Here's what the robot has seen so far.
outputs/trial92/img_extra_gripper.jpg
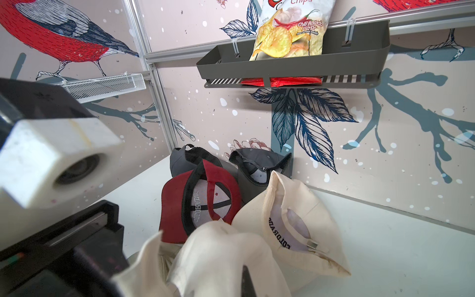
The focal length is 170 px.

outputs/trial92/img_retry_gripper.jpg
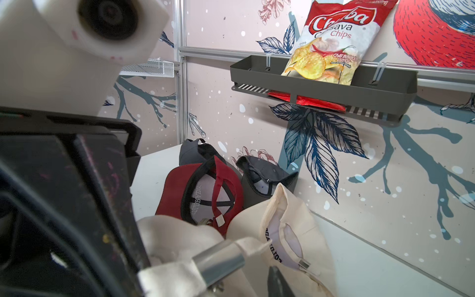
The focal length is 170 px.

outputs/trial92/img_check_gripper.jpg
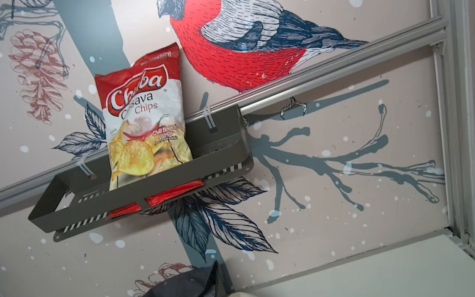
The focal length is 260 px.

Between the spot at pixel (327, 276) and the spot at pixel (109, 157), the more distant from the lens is the spot at pixel (327, 276).
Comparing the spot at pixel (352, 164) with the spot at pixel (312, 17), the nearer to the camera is the spot at pixel (312, 17).
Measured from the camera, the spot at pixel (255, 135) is 23.1 inches away.
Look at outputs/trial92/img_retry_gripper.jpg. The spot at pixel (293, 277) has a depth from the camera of 13.4 inches.
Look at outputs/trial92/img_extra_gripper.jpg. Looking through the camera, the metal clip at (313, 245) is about 14.5 inches away.
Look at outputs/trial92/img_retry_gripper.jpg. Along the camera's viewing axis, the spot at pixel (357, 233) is 20.6 inches out.
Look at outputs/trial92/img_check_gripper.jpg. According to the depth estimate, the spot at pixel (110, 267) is 26.7 inches from the camera.
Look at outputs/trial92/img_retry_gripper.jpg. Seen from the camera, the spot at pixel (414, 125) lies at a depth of 16.0 inches.
